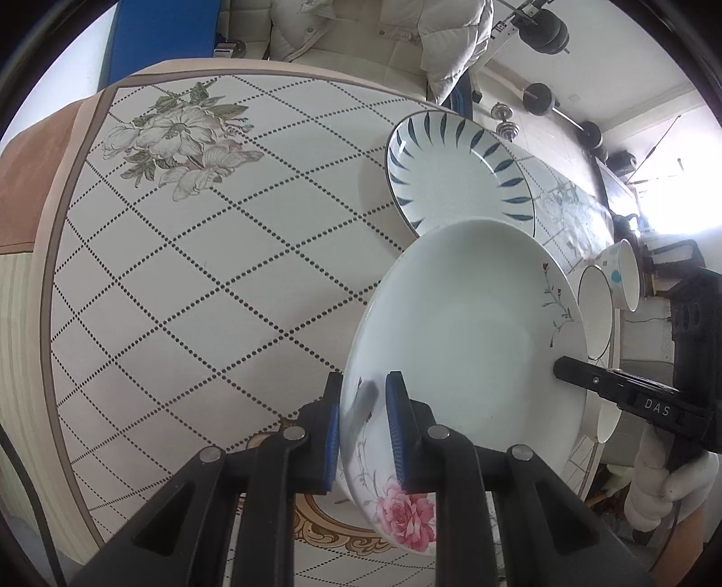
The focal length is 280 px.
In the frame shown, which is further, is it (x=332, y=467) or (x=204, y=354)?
(x=204, y=354)

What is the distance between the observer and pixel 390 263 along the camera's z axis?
225mm

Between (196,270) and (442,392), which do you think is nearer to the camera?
(442,392)

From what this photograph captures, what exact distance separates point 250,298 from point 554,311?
22.0 centimetres

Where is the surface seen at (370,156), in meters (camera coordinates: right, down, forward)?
(0.007, -0.137, 0.225)

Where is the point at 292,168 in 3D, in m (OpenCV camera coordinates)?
(-0.059, -0.116, 0.205)

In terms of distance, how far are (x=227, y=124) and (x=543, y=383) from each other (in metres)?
0.337

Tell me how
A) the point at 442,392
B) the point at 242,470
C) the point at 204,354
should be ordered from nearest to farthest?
the point at 242,470
the point at 442,392
the point at 204,354

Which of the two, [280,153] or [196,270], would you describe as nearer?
[196,270]

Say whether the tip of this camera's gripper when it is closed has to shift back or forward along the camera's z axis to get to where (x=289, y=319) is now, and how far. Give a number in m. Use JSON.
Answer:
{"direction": "forward", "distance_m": 0.070}

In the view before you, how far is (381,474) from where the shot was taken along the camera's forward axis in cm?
12.0

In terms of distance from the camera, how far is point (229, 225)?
0.191m

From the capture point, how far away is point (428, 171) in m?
0.238

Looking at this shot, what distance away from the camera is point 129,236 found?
16.4 centimetres

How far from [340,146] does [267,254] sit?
11.8 centimetres

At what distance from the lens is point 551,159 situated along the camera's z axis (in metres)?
1.371

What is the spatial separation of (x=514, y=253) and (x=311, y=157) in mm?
178

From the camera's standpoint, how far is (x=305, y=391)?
20.1 centimetres

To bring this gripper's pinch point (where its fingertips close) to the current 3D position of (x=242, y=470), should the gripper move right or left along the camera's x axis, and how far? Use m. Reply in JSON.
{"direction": "left", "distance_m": 0.034}

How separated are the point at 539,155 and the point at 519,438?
189.4cm

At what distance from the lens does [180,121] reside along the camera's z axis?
176 mm

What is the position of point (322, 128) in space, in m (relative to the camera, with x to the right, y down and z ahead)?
(-0.037, -0.163, 0.214)

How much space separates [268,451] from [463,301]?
0.412ft

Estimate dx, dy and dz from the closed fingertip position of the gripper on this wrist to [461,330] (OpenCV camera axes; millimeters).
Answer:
(57, -21, 21)

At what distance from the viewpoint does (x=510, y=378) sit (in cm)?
16.1

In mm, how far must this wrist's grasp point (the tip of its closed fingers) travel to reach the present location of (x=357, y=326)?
86

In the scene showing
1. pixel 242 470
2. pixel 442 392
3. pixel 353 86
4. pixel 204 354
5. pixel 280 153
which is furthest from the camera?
pixel 353 86
